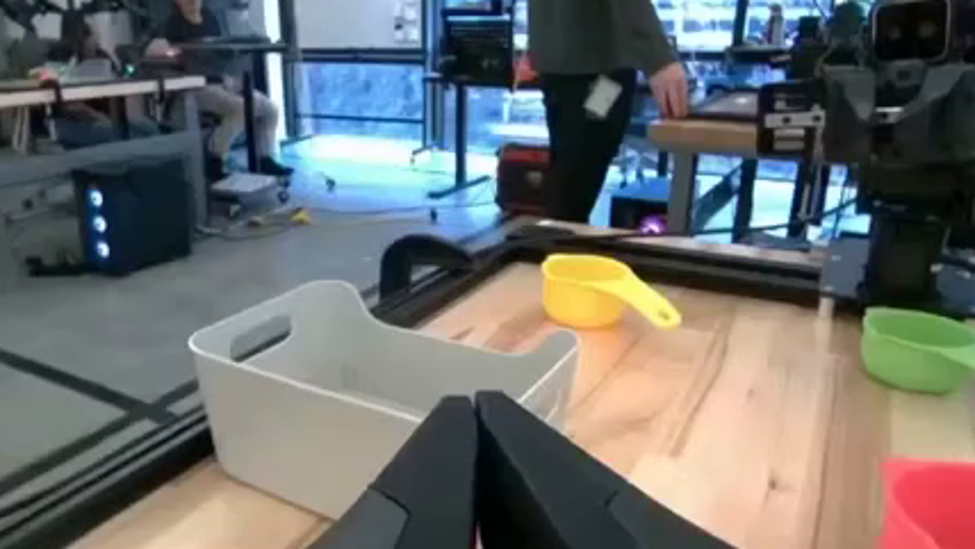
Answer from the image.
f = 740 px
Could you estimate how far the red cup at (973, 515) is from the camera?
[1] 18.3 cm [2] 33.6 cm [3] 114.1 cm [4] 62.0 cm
[2]
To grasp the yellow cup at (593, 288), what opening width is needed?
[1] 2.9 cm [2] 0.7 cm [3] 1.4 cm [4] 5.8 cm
[4]
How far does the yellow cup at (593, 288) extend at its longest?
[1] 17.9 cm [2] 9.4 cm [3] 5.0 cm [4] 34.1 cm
[2]
